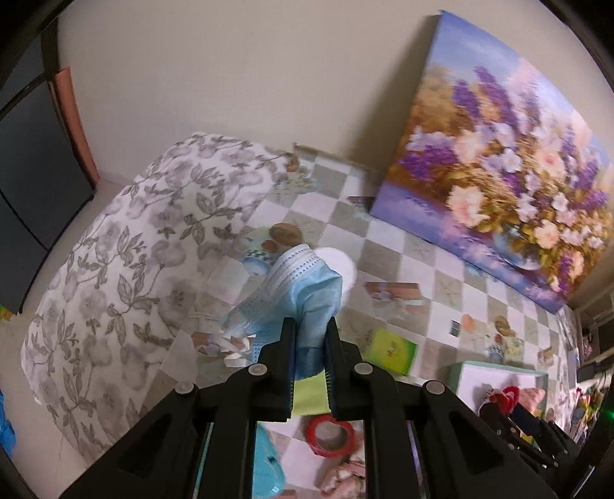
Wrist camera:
Which is nearest the camera out of the spot at 165,369 and the spot at 464,314? Answer in JSON.
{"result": "spot at 165,369"}
Which is nearest the camera out of the spot at 312,177 and the spot at 329,353? Answer in JSON.
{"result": "spot at 329,353"}
Which is nearest the camera out of the spot at 441,176 and the spot at 155,329? Answer in JSON.
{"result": "spot at 155,329"}
